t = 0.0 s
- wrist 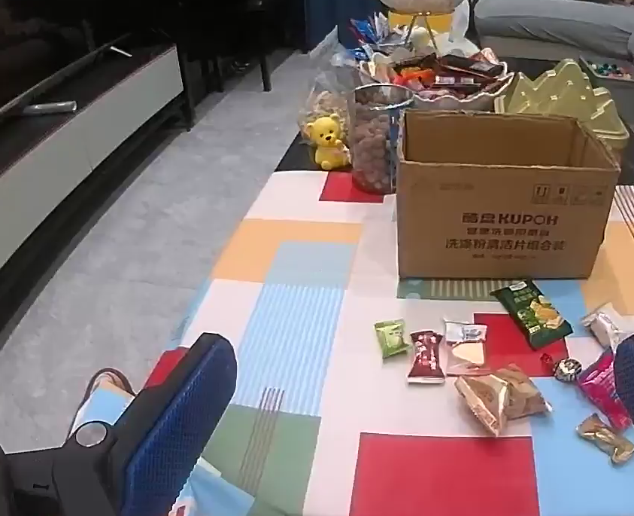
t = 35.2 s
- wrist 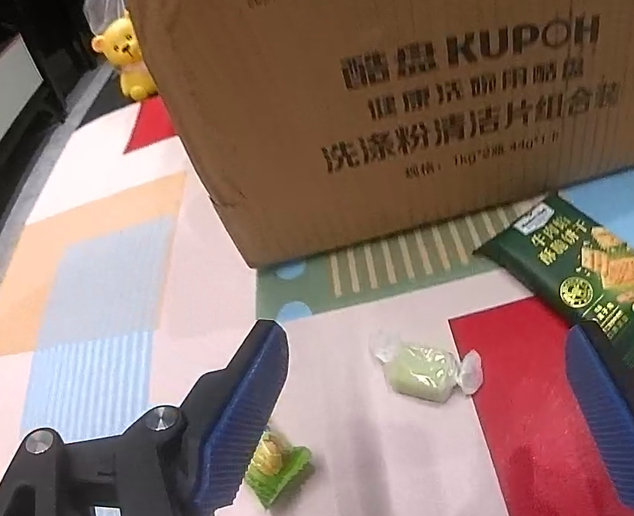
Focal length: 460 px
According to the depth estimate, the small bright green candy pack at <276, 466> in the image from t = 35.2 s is 15.7 centimeters from the camera.
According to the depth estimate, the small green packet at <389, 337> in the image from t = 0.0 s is 45.5 centimeters from the camera.
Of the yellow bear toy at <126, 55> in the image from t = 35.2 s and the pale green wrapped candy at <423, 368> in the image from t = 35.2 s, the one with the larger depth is the yellow bear toy.
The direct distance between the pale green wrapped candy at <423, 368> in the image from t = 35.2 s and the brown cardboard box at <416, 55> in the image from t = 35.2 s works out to 11.4 centimeters.
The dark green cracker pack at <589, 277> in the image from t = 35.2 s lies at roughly 16.5 centimeters from the camera.
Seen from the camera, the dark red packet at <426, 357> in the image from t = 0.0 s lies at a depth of 42.7 centimeters.
